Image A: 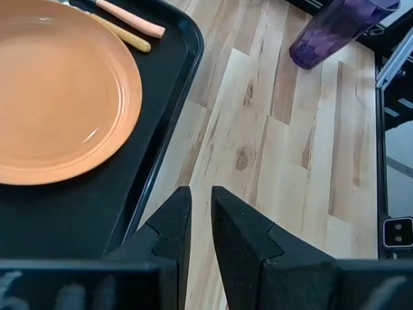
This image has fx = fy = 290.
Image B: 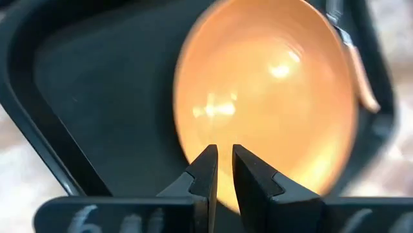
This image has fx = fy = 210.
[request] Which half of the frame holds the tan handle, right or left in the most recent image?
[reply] right
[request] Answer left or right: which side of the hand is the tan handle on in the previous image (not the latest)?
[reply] left
